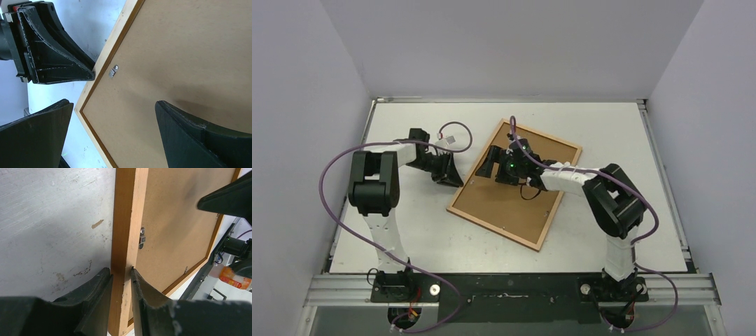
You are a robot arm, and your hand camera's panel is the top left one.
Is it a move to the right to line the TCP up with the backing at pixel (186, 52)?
yep
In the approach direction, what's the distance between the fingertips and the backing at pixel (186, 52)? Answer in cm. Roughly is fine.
4 cm
